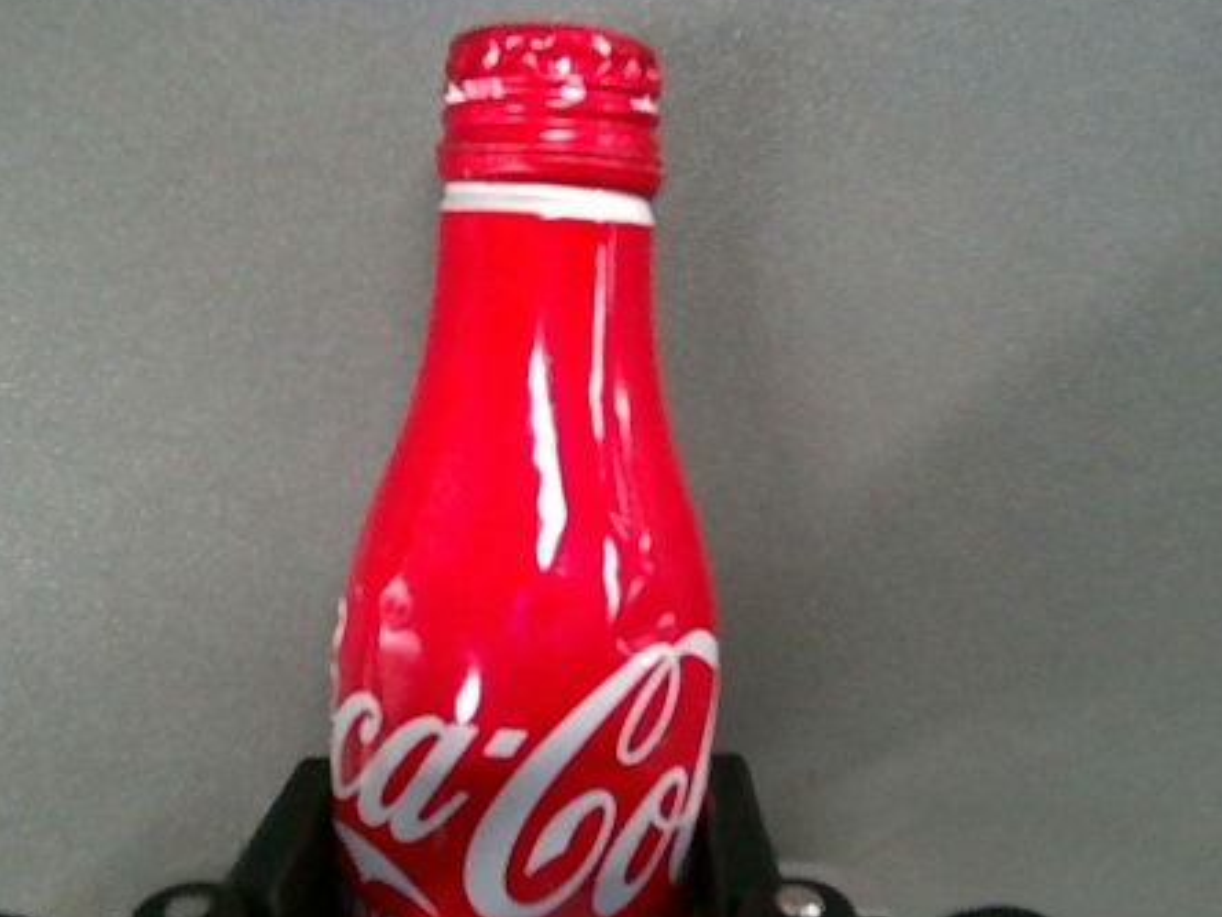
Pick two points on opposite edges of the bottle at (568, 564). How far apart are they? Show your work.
Actual size ≈ 4.1 cm
Edge pixels: (353, 564), (703, 564)
Apparent size = 703 − 353 = 350 px
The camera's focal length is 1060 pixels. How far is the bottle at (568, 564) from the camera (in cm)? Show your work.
Distance = focal length × actual size / apparent size = 1060 × 4.1 / 350 = 12.4 cm
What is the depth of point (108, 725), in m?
0.169
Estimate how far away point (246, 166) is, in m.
0.157
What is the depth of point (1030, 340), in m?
0.162
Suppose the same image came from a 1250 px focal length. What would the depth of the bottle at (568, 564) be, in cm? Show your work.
Distance = focal length × actual size / apparent size = 1250 × 4.1 / 350 = 14.6 cm
